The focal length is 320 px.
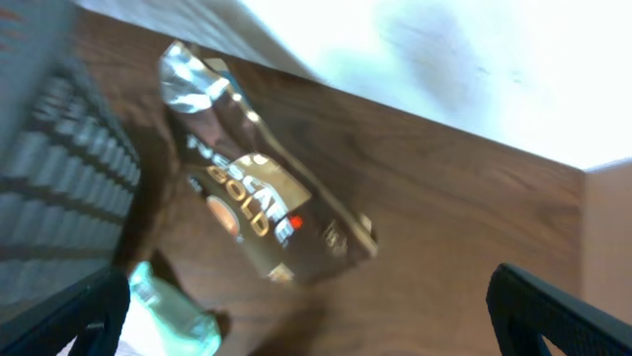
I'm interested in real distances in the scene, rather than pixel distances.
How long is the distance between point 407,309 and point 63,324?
16.32 inches

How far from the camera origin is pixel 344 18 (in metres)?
0.356

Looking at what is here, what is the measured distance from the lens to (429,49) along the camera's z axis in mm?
368

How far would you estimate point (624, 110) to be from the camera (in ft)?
1.225

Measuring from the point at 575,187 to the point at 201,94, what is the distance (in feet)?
1.868

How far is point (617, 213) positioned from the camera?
0.439 m

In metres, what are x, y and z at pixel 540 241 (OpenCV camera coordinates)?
(0.337, 0.096, 0.470)

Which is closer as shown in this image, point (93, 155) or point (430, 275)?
point (93, 155)

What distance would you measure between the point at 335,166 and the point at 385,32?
182 millimetres

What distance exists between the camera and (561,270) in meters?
0.462

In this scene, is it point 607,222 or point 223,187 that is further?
point 607,222

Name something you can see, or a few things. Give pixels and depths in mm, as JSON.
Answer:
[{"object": "Nescafe Gold pouch", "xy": [256, 207], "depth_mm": 290}]

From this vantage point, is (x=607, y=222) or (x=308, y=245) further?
(x=607, y=222)

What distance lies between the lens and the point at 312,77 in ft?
1.556

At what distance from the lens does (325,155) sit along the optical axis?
0.454 metres

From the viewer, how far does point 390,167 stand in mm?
465

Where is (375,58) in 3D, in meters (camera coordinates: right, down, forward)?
(0.079, -0.149, 0.404)

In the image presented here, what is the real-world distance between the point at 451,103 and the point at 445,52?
0.099 metres
